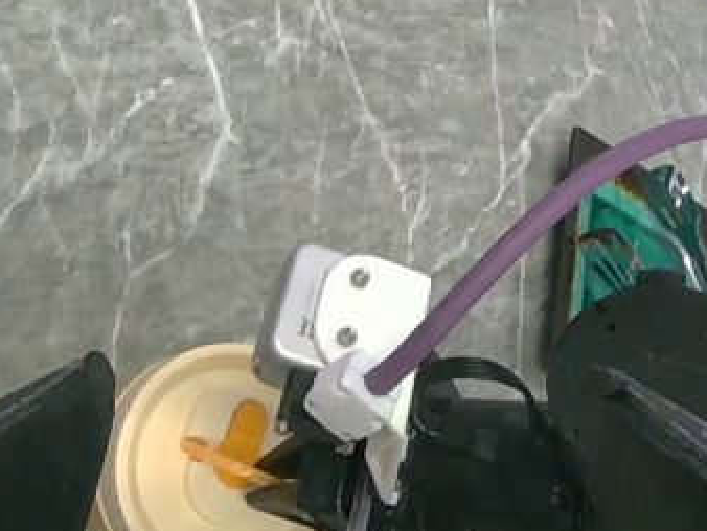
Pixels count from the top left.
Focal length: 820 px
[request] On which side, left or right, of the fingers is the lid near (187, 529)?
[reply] Left
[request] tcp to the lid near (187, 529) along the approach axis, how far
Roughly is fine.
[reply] 66 millimetres
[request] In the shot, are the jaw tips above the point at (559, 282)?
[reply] No
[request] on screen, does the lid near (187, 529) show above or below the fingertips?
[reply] Below
